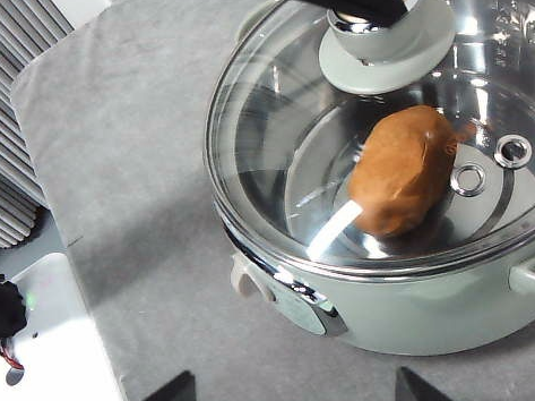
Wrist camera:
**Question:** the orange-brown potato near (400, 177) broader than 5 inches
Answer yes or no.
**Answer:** No.

